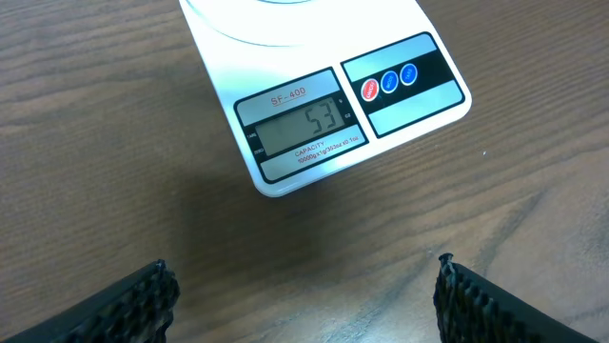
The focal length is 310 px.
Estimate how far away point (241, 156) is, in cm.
20.0
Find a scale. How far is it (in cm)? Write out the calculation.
Pixel: (335, 75)
Edges: (221, 102), (426, 16)
Size in pixels = sqrt((426 - 221)**2 + (102 - 16)**2) = 222 px
Physical size ~ 15.1 cm
Depth = focal length * physical size / size in pixels = 310 * 15.1 / 222 = 21.1 cm
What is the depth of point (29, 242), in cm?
17.9
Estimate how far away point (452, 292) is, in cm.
8.6
